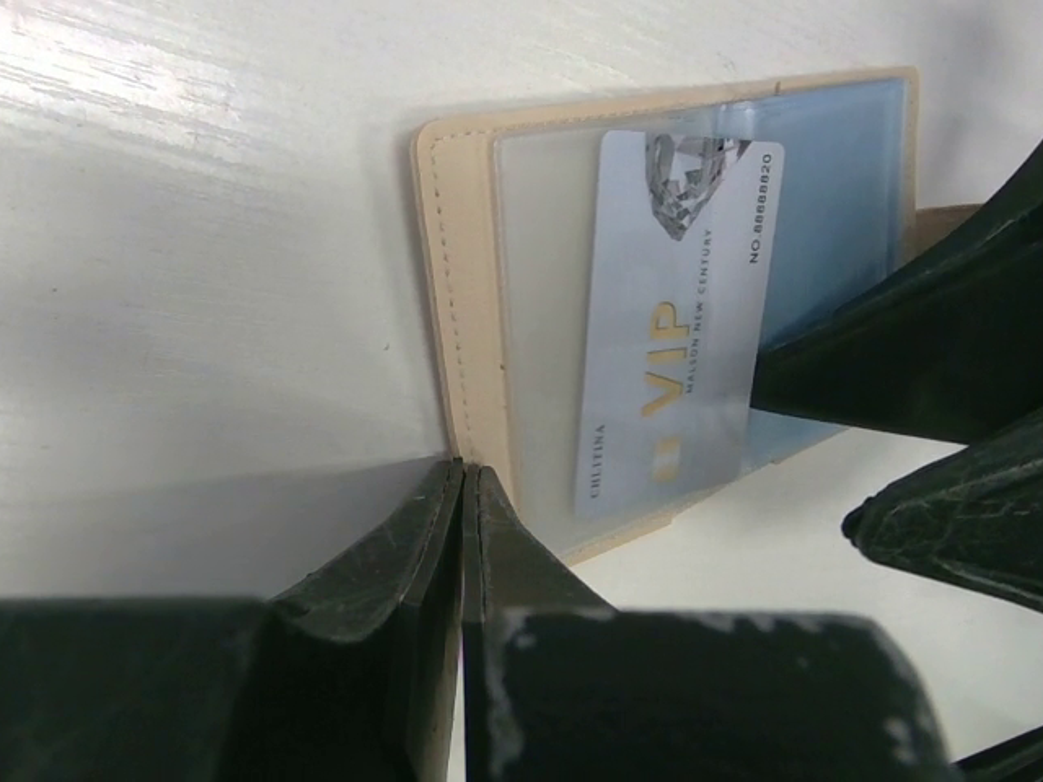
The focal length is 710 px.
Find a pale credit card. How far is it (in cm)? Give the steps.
Position in the image: (685, 186)
Endpoints: (665, 502), (693, 136)
Span in pixels = √((693 − 665)² + (502 − 136)²) = 367 px
True span ≈ 8.9 cm
Distance from the camera = focal length × true span / span in pixels = 710 × 8.9 / 367 = 17.2 cm
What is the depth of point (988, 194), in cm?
23.7
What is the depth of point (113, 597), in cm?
12.9
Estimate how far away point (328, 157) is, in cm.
12.7
